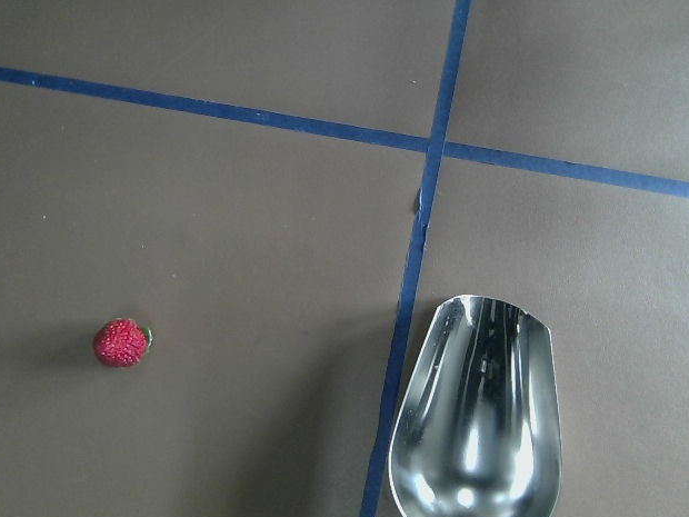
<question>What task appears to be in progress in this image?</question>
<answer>The task may involve picking up the small red object with the metal scoop.</answer>
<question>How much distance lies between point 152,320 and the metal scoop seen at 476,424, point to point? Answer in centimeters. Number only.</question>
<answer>22.1</answer>
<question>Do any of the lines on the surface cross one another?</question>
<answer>Yes, they do.</answer>
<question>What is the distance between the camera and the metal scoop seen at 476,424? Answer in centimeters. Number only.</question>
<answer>31.1</answer>
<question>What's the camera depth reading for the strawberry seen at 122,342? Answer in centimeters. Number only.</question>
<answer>32.5</answer>
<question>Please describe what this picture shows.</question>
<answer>The picture shows a small red strawberry-like object and a shiny, scoop-shaped metal object on a dull brownish-grey surface marked with crossing blue lines.</answer>
